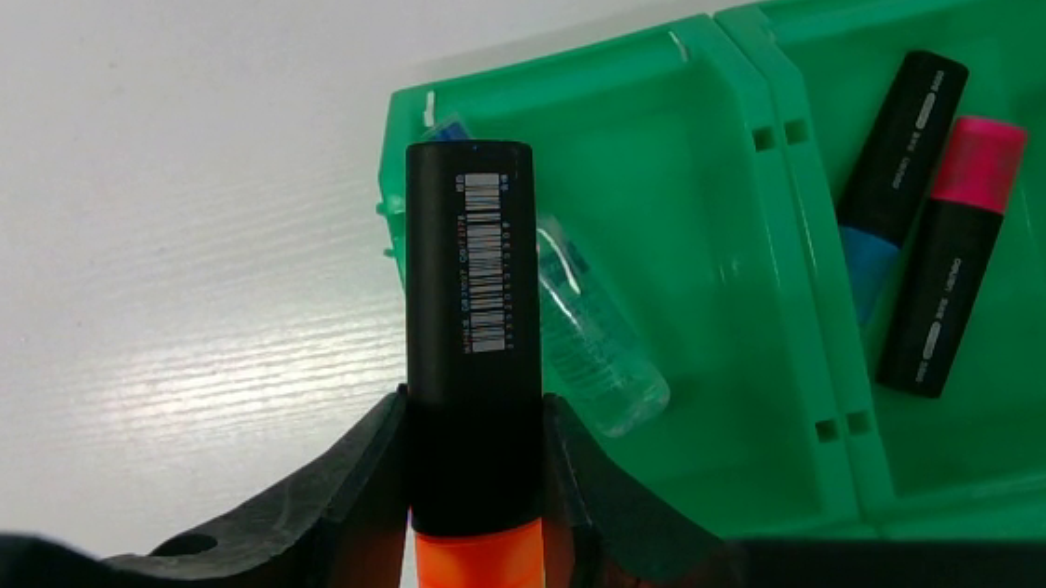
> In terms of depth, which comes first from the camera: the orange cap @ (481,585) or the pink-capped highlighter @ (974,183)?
the orange cap
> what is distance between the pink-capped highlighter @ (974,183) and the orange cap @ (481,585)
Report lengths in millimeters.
242 mm
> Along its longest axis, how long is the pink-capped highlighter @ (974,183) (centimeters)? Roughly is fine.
10 cm
